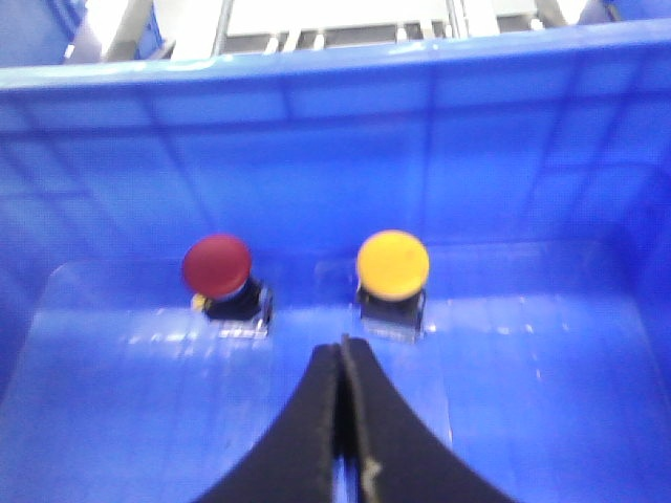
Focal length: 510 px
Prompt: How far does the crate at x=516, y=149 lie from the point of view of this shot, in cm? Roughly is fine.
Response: 27 cm

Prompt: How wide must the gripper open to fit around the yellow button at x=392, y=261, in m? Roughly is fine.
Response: 0.04 m

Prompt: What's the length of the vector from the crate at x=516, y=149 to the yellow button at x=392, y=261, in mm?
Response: 88 mm

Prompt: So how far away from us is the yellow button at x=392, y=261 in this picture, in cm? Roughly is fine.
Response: 26 cm

